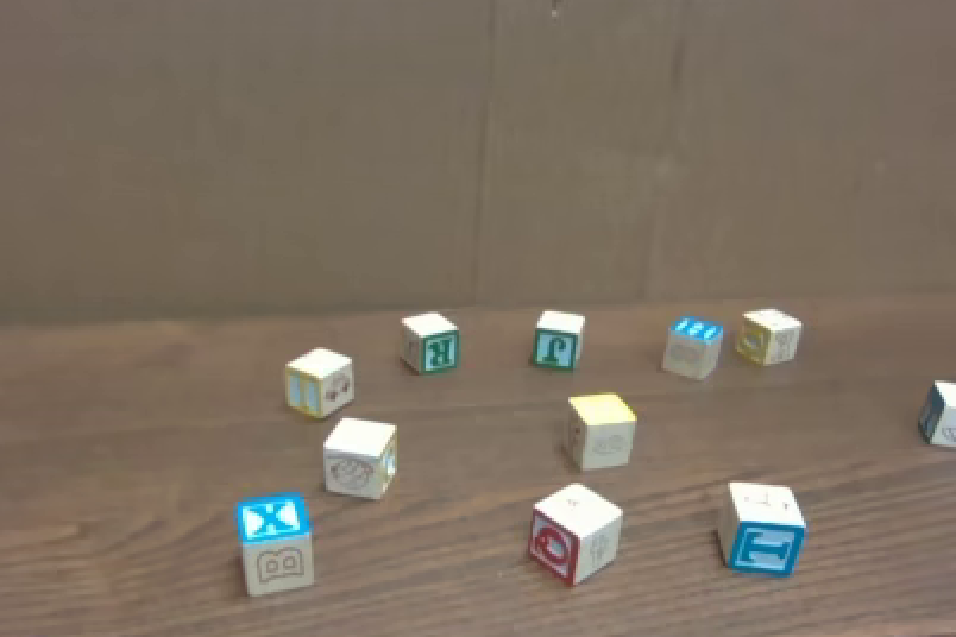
- How broad is the pale block @ (360, 443) in centimeters?
- approx. 3.6cm
- The pale block @ (360, 443) — depth in centimeters?
- approx. 39.4cm
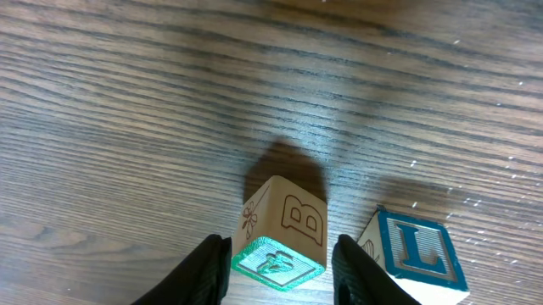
- How broad is the letter cube @ (280, 238) in centimeters?
- approx. 3.9cm
- The letter cube @ (280, 238) — depth in centimeters?
- approx. 9.5cm
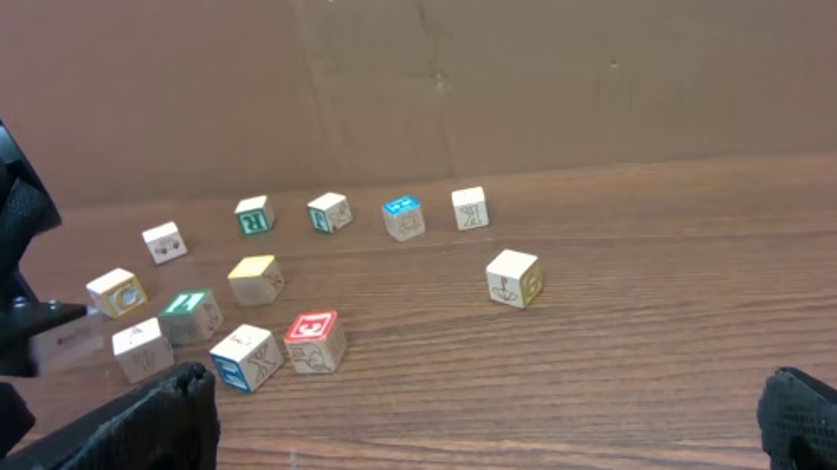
- How broad is the red-faced cube @ (316, 336) in centimeters?
- approx. 3.8cm
- The red-faced cube @ (316, 336) — depth in centimeters?
- approx. 36.6cm
